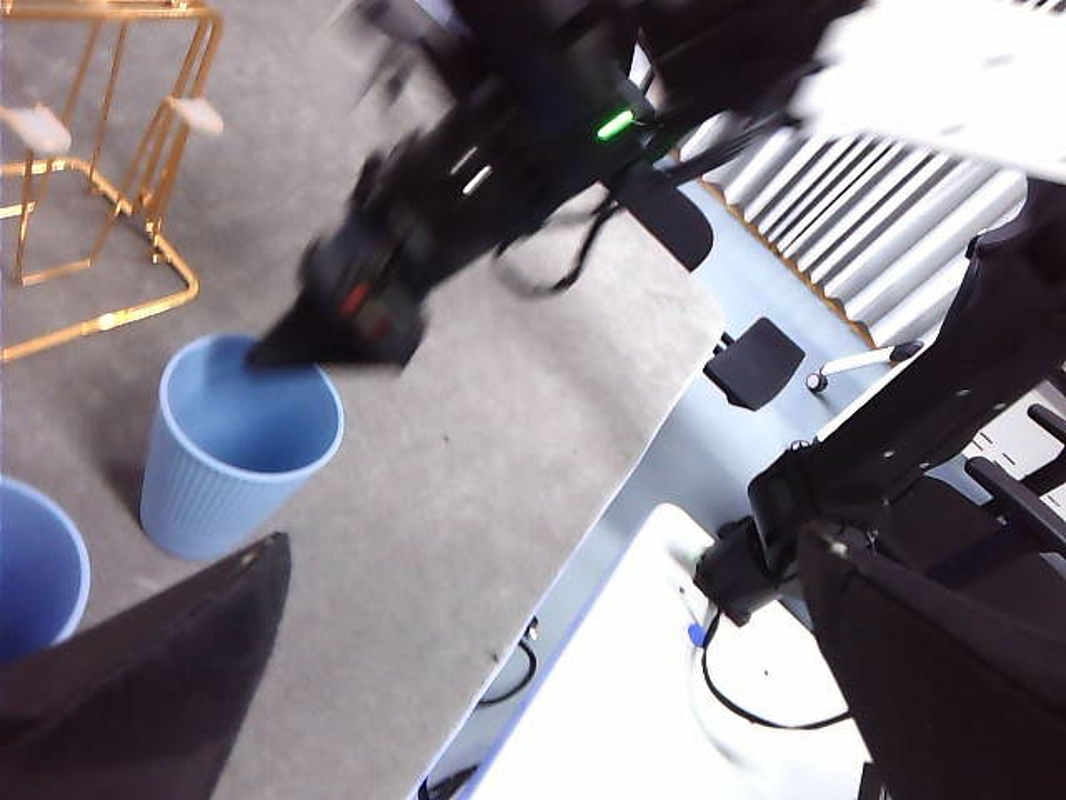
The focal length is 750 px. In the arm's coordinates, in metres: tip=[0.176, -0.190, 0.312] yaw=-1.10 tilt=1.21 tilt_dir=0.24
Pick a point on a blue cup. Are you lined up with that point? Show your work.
Blue cup: pixel (42, 549)
Where the gripper would land if it went straight down: below the image
Gap right in the image: about -0.099 m
Gap up in the image: about 0.091 m
Image right, in the arm's axes = (cos(yaw), sin(yaw)) = (cos(-1.10), sin(-1.10)) = (0.454, -0.891)
Image up, in the arm's axes = (-sin(yaw), cos(yaw)) = (0.891, 0.454)
Move = gap right * image right + gap up * image up = -0.099 * (0.454, -0.891) + 0.091 * (0.891, 0.454) = (0.036, 0.130) m
Goal = tip + move = (0.176, -0.190) + (0.036, 0.130) = (0.212, -0.060) m
Distance to move = sqrt(0.036^2 + 0.130^2) = 0.135 m
Lined up (within 0.02 m)? 0.135 >= 0.02, so no
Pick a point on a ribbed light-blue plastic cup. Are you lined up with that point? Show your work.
Ribbed light-blue plastic cup: pixel (242, 432)
Where the gripper would land if it went straight down: below the image
Gap right in the image: about -0.046 m
Gap up in the image: about 0.201 m
Image right, in the arm's axes = (cos(yaw), sin(yaw)) = (cos(-1.10), sin(-1.10)) = (0.454, -0.891)
Image up, in the arm's axes = (-sin(yaw), cos(yaw)) = (0.891, 0.454)
Move = gap right * image right + gap up * image up = -0.046 * (0.454, -0.891) + 0.201 * (0.891, 0.454) = (0.158, 0.132) m
Goal = tip + move = (0.176, -0.190) + (0.158, 0.132) = (0.334, -0.058) m
Distance to move = sqrt(0.158^2 + 0.132^2) = 0.206 m
Lined up (within 0.02 m)? 0.206 >= 0.02, so no
